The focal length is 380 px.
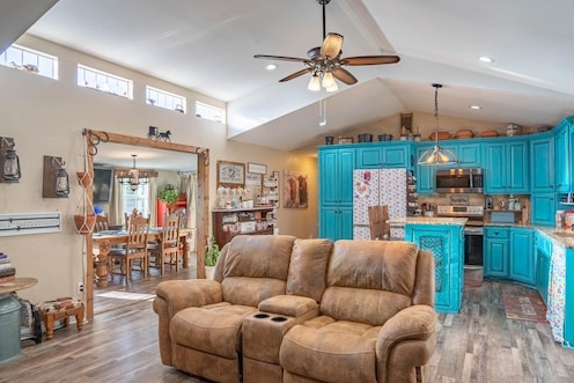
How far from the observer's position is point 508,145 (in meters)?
6.41

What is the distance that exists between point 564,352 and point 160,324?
3456 millimetres

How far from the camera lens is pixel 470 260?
6.27 metres

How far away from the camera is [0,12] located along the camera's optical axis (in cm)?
246

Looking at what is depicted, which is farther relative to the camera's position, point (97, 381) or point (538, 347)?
point (538, 347)

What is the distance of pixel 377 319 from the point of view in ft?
8.70

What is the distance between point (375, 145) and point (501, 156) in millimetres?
2216

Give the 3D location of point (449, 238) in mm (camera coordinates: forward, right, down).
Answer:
(4283, 1856, 541)

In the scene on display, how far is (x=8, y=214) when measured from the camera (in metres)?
3.65

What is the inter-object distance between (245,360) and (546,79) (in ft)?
12.9

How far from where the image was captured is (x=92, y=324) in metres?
4.20

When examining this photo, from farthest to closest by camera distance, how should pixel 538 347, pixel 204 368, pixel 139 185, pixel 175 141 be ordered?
1. pixel 139 185
2. pixel 175 141
3. pixel 538 347
4. pixel 204 368

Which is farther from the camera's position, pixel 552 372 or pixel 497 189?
pixel 497 189

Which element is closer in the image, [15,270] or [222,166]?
[15,270]

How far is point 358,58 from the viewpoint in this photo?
336cm

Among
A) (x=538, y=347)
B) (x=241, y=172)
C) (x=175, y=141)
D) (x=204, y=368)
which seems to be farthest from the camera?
(x=241, y=172)

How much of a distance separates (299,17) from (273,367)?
3.42 meters

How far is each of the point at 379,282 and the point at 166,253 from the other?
5.35 meters

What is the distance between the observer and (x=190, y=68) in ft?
16.6

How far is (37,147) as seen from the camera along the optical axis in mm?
3900

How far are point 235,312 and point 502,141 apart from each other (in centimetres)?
569

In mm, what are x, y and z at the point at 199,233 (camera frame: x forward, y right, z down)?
(6065, -1380, 661)

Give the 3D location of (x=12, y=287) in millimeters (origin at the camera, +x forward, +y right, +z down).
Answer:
(3285, -2328, 815)
